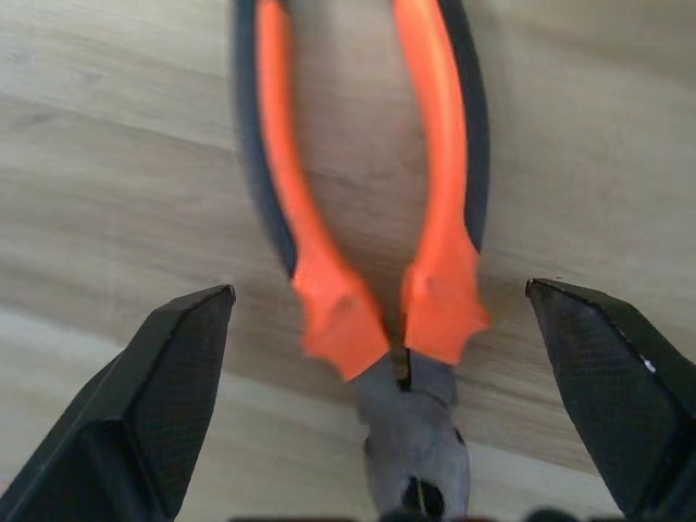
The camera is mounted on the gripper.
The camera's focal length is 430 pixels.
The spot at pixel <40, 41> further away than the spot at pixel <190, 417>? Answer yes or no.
Yes
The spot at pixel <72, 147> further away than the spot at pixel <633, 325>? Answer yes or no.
Yes
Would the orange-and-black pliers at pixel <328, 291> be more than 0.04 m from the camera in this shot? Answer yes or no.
Yes
